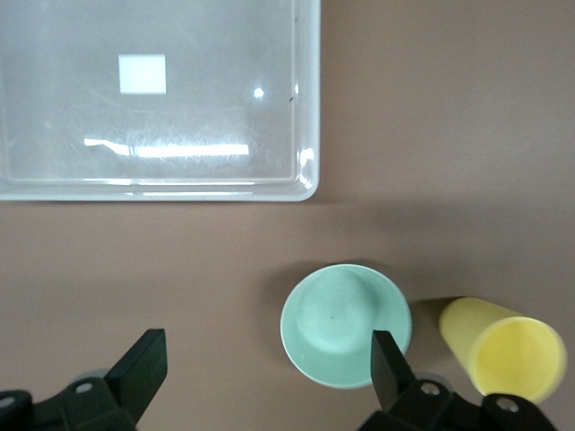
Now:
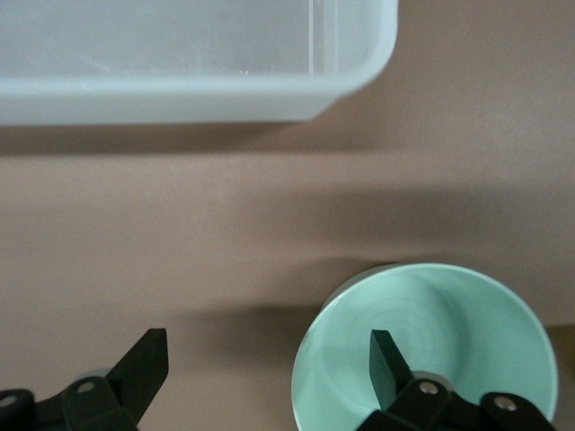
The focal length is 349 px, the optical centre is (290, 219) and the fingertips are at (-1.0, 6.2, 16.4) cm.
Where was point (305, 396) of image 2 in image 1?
[288, 332]
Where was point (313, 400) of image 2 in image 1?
[291, 335]
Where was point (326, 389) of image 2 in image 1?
[298, 329]
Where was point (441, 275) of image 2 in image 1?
[361, 270]
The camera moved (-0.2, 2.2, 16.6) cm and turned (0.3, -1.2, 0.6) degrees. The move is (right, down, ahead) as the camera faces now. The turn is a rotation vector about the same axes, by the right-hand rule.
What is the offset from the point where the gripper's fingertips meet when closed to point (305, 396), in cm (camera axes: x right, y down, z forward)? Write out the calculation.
Same point in image 1: (288, 332)
Lens distortion: small
Without the rotation = (288, 332) rotated by (-0.3, 1.2, -0.6) degrees = (297, 334)
Parallax in y = 334 - 396 = -62 px
Pixels from centre = 334 - 219 = 115 px
Depth = (focal length × move down - pixels from centre × move ahead) / parallax = (349 × 2.2 - 115 × 16.6) / (-62) = (767.8 - 1909) / (-62) = -1141.2 / (-62) = 18.4 cm
Right of the camera = (x - centre x) × depth / focal length = (305 - 290) × 18.4 / 349 = 0.8 cm
Down from the camera = (y - centre y) × depth / focal length = (396 - 219) × 18.4 / 349 = 9.3 cm
Offset = (right, down, depth) - fingertips = (0.8, 9.3, 18.4) - (-1.0, 6.2, 16.4) = (1.8, 3.1, 2.0) cm
If I closed now, would that point be between the fingertips? no
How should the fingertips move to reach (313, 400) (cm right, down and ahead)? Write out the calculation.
Same point in image 1: (291, 335)
Lens distortion: small
Without the rotation = (291, 335) rotated by (-0.3, 1.2, -0.6) degrees = (300, 337)
Parallax in y = 337 - 400 = -63 px
Pixels from centre = 337 - 219 = 118 px
Depth = (focal length × move down - pixels from centre × move ahead) / parallax = (349 × 2.2 - 118 × 16.6) / (-63) = (767.8 - 1958.8) / (-63) = -1191 / (-63) = 18.9 cm
Right of the camera = (x - centre x) × depth / focal length = (313 - 290) × 18.9 / 349 = 1.2 cm
Down from the camera = (y - centre y) × depth / focal length = (400 - 219) × 18.9 / 349 = 9.8 cm
Offset = (right, down, depth) - fingertips = (1.2, 9.8, 18.9) - (-1.0, 6.2, 16.4) = (2.2, 3.6, 2.5) cm
If I closed now, would that point be between the fingertips? no
